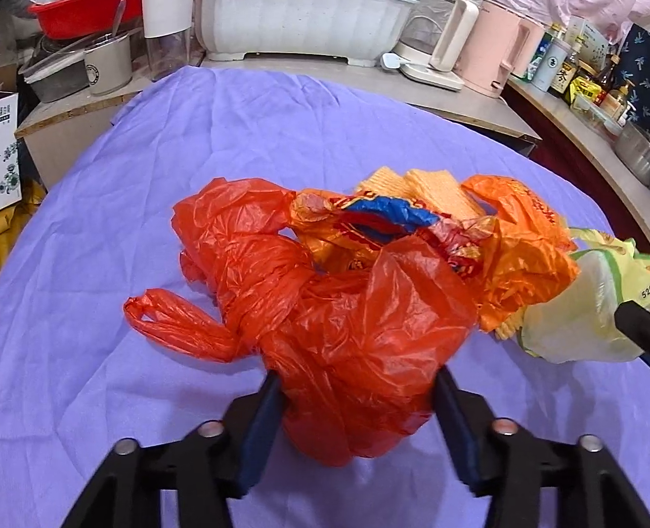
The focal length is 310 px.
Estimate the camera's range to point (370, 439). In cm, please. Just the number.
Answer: 10.3
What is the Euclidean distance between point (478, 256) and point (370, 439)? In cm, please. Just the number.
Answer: 7.9
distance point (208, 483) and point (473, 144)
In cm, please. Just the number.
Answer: 40.7
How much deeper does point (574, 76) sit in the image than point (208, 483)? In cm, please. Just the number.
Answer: 55.3
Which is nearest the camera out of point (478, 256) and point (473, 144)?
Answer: point (478, 256)
